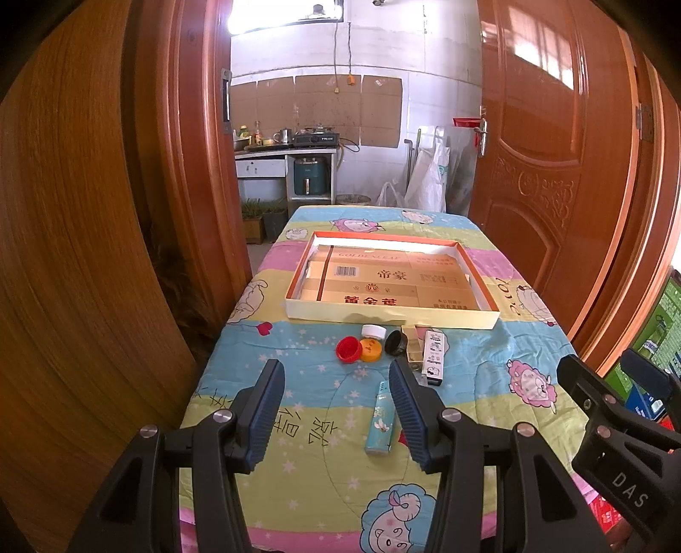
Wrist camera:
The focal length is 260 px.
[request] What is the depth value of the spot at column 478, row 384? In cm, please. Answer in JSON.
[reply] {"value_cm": 26.4}
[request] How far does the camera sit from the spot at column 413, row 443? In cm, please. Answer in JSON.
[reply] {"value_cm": 7.7}
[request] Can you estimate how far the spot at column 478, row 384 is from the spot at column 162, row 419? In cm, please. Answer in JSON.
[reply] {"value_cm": 35.8}
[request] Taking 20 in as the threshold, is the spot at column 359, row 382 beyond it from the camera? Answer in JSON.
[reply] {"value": false}
